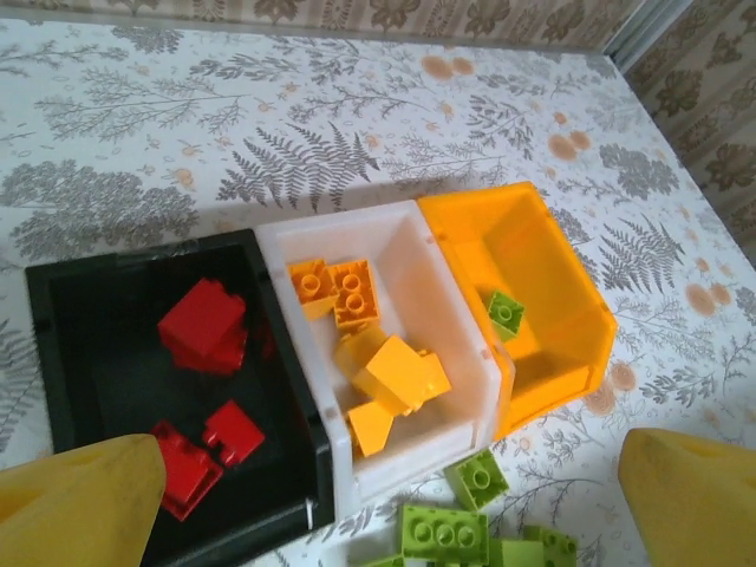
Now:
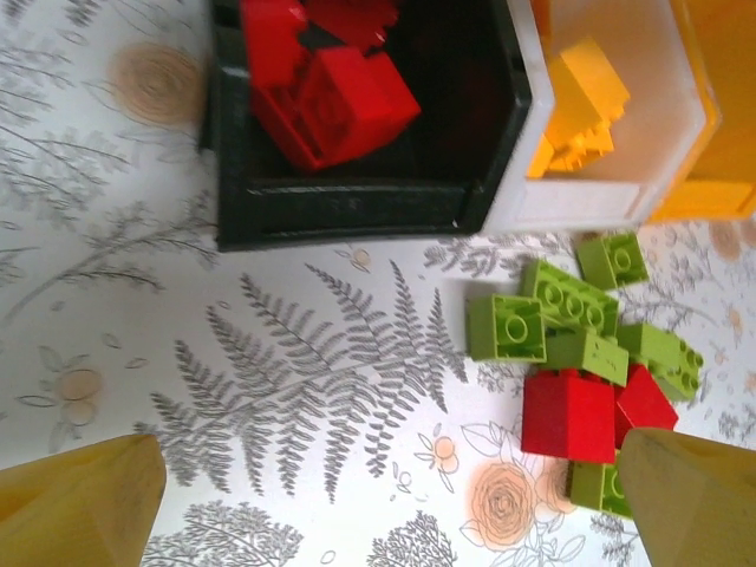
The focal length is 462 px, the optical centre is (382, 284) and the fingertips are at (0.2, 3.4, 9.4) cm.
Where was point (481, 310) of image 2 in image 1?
out of view
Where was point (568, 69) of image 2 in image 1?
[374, 375]
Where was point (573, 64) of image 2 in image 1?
[377, 370]
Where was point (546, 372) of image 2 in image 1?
out of view
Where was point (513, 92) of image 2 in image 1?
[313, 445]
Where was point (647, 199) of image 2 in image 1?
[482, 432]
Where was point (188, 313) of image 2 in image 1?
out of view
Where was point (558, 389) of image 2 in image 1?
out of view
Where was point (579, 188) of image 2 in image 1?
[413, 453]
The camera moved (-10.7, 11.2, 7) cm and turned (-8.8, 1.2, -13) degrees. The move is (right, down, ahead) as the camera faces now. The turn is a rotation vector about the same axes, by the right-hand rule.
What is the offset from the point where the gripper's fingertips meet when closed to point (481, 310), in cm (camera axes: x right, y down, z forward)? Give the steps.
In image 1: out of view, so can't triangulate
Depth ≈ 22.9 cm
Right of the camera = (x - centre x) * depth / focal length = (481 - 382) * 22.9 / 462 = 4.9 cm
Down from the camera = (y - centre y) * depth / focal length = (310 - 284) * 22.9 / 462 = 1.3 cm
Offset = (right, down, depth) - fingertips = (4.9, 1.3, 22.9) - (0.2, 3.4, 9.4) = (4.7, -2.1, 13.5) cm
Is that point where the fingertips would close? no
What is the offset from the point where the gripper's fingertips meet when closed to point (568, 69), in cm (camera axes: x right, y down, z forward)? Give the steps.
In image 1: (374, 375)
Lens distortion: small
Corrected for the turn = (374, 375) rotated by (8.8, -1.2, 13) degrees = (353, 298)
Disparity in y = 298 - 69 = 229 px
Pixels from centre = 298 - 284 = 14 px
Depth = (focal length * move down - pixels from centre * move ahead) / disparity = (462 * 11.2 - 14 * 7) / 229 = (5174.4 - 98) / 229 = 5076.4 / 229 = 22.2 cm
Right of the camera ≈ 9.0 cm
Down from the camera ≈ -10.4 cm
Offset = (right, down, depth) - fingertips = (9.0, -10.4, 22.2) - (0.2, 3.4, 9.4) = (8.8, -13.8, 12.8) cm
Is that point where the fingertips would close? no
